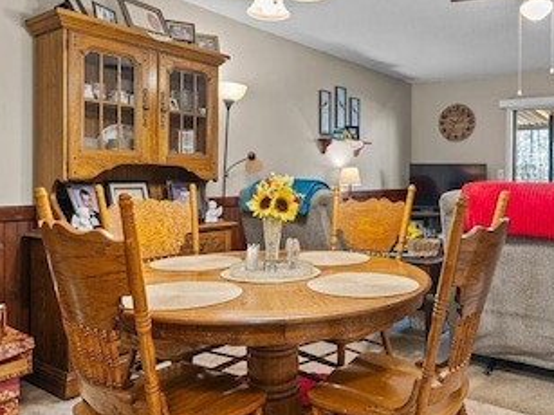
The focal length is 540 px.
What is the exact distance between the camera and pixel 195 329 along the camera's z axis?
140 cm

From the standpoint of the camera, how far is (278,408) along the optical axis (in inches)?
72.6

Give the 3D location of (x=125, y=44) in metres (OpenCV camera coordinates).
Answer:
(-0.84, -0.92, 3.26)

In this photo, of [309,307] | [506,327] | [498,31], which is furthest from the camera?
[498,31]

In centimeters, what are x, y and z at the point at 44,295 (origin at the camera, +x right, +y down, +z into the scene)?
(-120, 47, 303)

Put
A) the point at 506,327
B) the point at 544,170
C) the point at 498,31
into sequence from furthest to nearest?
the point at 544,170 > the point at 498,31 > the point at 506,327

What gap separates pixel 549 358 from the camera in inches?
103

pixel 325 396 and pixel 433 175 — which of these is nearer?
pixel 325 396

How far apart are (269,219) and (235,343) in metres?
0.62

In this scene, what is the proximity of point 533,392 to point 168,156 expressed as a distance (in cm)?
250

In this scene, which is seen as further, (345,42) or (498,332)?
(345,42)

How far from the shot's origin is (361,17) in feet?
14.4

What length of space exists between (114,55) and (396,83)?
4.34 m

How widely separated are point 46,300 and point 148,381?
191 cm

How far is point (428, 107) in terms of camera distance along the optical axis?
701cm

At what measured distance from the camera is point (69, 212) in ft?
10.6

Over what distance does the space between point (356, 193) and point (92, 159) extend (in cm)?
344

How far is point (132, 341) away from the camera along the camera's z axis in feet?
5.94

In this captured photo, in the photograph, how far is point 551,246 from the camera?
8.29 feet

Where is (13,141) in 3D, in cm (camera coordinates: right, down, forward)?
(-141, -35, 318)

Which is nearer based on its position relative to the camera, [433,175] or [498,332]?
[498,332]

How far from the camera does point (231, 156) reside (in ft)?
14.8

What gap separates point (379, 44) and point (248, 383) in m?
4.13
